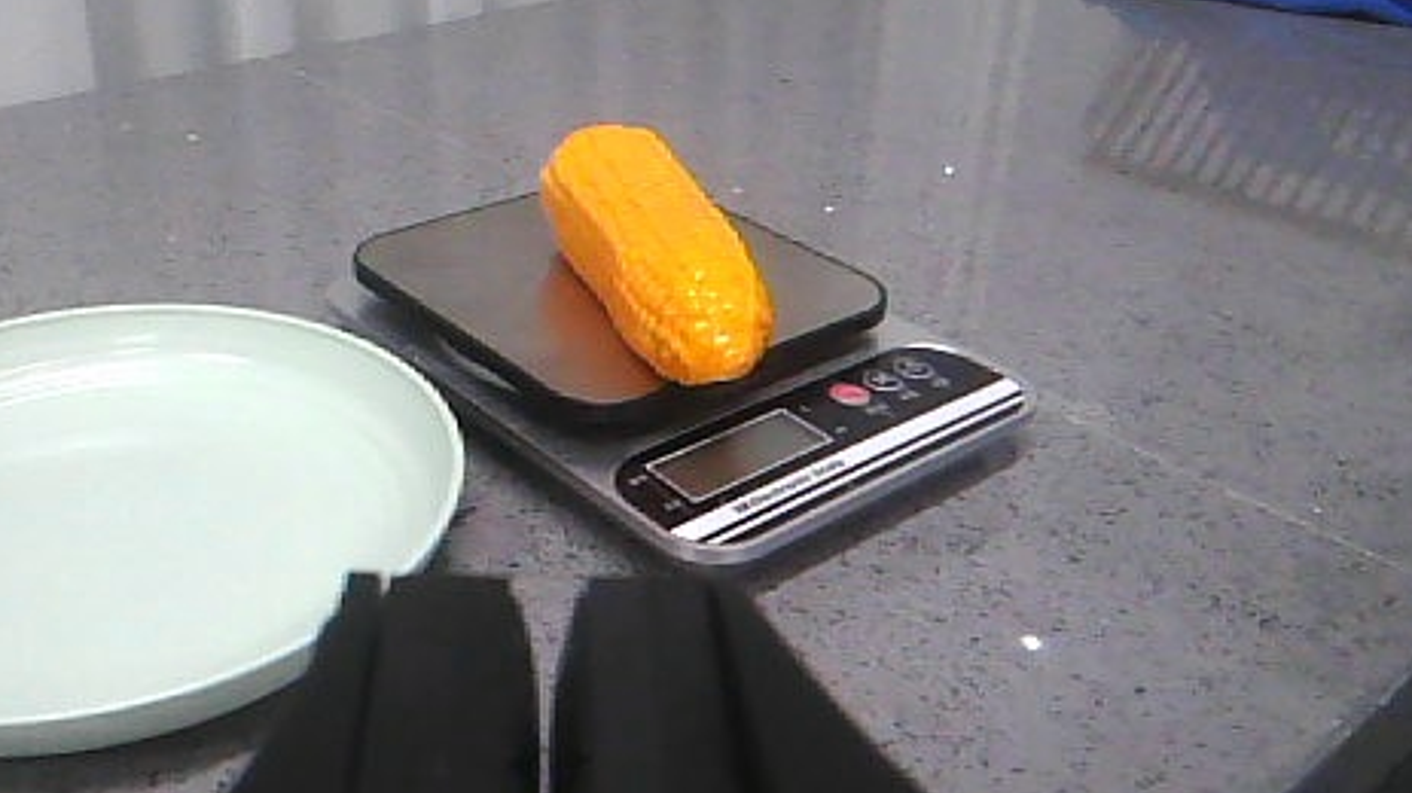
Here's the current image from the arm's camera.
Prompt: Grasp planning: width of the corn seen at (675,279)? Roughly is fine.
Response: 4 centimetres

